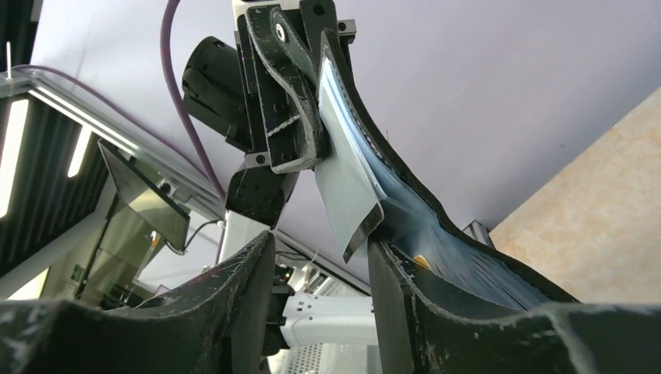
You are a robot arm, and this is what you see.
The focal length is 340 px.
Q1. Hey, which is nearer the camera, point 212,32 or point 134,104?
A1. point 212,32

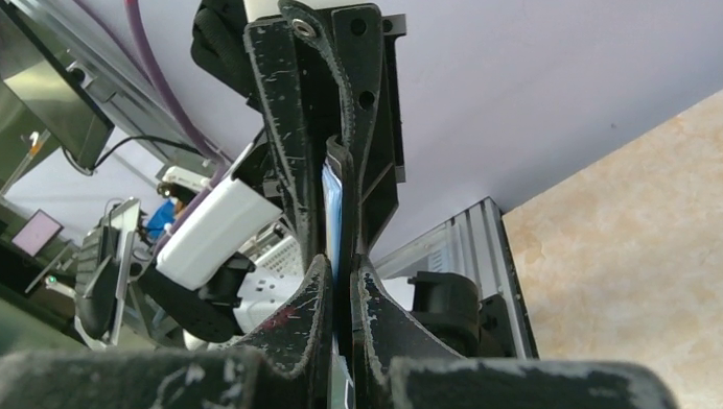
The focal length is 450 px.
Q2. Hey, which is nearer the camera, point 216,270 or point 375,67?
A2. point 375,67

